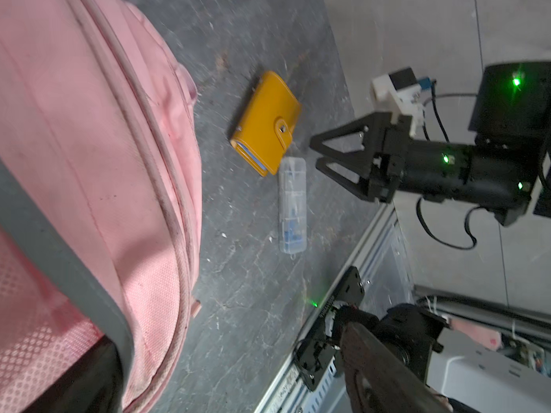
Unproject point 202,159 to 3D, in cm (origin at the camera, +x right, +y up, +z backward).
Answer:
(-8.4, 5.1, -28.7)

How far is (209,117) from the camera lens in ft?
0.958

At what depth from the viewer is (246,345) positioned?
0.343 metres

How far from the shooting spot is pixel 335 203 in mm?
489

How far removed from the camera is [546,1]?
38.0 centimetres

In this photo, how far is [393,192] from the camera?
321 mm

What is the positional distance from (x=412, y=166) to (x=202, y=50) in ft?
0.845

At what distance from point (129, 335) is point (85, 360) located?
1.8cm

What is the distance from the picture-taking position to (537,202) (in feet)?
0.857

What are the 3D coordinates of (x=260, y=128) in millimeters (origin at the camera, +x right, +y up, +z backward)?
(-21, 91, -324)

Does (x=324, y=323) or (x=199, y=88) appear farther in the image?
(x=324, y=323)

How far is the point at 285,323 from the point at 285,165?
0.213 m

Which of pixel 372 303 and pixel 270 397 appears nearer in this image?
pixel 270 397

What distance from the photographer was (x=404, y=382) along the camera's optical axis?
7.2 cm

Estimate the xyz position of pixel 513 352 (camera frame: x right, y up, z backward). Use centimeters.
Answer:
(49.2, -28.6, -65.6)

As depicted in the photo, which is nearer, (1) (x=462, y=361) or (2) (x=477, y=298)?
(1) (x=462, y=361)

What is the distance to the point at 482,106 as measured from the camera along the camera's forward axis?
279mm

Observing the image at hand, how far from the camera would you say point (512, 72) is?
0.259m

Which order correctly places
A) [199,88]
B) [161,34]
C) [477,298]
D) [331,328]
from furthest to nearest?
[477,298] > [331,328] > [199,88] > [161,34]

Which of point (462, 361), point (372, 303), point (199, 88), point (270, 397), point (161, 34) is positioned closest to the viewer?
point (161, 34)

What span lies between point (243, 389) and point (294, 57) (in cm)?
43.7

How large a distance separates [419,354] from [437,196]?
18.3 cm

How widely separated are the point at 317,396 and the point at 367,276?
0.742ft
